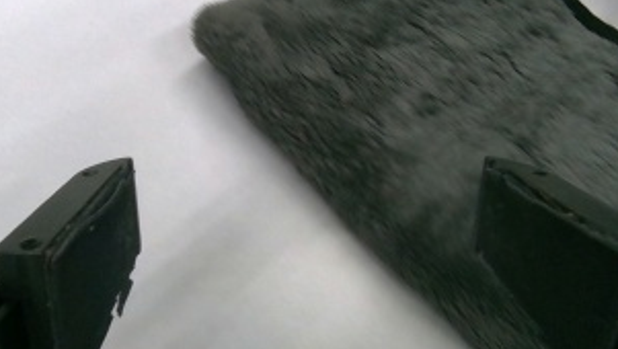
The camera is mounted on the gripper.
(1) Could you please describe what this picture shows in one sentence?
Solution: A dark grey, fluffy piece of material lies on a white surface, with two black gripper fingers visible at the left and right edges.
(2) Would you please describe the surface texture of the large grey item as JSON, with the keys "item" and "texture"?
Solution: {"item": "large grey item", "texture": "fluffy"}
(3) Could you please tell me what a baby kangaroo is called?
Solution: A joey
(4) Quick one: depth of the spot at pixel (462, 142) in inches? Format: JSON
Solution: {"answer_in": 6.3}
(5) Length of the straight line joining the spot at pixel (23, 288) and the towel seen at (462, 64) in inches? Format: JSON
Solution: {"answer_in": 6.4}
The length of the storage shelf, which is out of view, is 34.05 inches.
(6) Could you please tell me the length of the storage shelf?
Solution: 34.05 inches
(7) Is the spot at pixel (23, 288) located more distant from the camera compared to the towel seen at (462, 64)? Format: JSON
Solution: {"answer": false}
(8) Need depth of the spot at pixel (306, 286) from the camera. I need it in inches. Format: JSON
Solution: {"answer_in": 5.9}
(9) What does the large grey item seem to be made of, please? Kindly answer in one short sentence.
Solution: It seems to be made of a soft, plush fabric.
